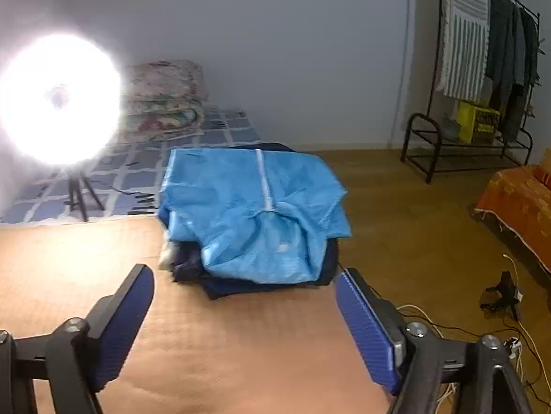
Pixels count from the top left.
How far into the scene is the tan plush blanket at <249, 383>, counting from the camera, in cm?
approximately 35.5cm
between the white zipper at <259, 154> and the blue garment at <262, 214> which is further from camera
the white zipper
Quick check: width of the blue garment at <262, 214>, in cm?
approximately 33.8cm
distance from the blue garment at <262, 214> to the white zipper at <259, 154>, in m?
approximately 0.175m
